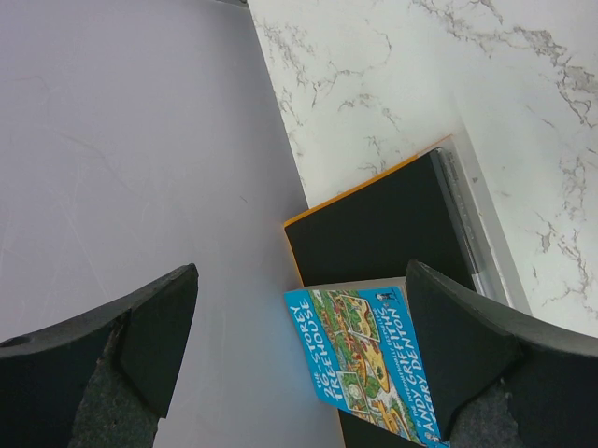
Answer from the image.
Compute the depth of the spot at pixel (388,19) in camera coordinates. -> 292 mm
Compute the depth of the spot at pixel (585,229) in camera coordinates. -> 213 mm
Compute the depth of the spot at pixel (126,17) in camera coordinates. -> 401 mm
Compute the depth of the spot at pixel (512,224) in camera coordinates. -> 245 mm
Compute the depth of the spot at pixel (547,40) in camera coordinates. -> 213 mm
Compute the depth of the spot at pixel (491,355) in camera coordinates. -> 81 mm
